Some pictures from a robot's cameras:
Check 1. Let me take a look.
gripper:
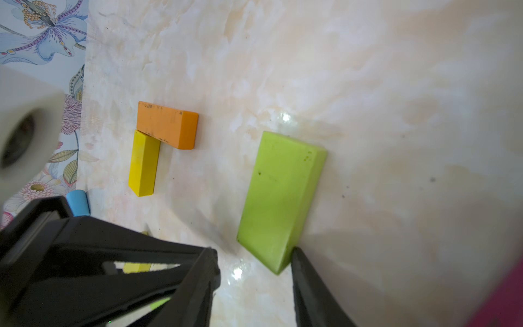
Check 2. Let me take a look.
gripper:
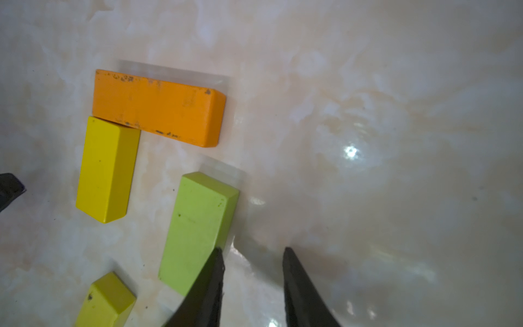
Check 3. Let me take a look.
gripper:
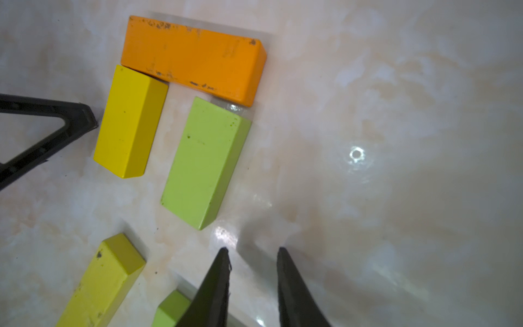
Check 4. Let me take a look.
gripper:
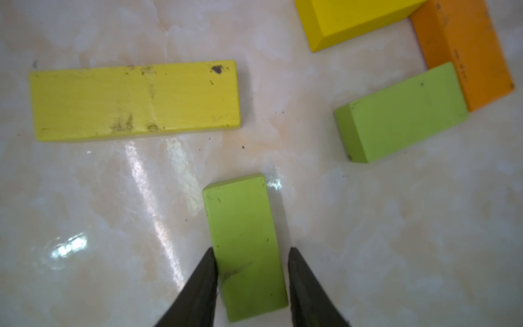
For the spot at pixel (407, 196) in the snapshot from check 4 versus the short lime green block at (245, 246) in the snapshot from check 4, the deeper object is the spot at pixel (407, 196) in the snapshot from check 4.
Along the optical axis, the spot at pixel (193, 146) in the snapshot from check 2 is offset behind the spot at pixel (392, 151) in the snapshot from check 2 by 3.0 cm.
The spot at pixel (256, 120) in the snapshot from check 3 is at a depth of 10.1 cm.
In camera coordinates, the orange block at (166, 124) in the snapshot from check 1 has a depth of 15.2 cm.
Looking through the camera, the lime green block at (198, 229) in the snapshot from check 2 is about 9.4 cm away.
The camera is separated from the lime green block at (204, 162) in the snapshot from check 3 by 9.4 cm.
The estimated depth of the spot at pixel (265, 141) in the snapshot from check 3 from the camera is 9.9 cm.
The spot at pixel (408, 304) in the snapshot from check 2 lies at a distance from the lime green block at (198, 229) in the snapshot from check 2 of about 10.3 cm.
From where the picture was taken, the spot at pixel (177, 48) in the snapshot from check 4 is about 9.8 cm away.
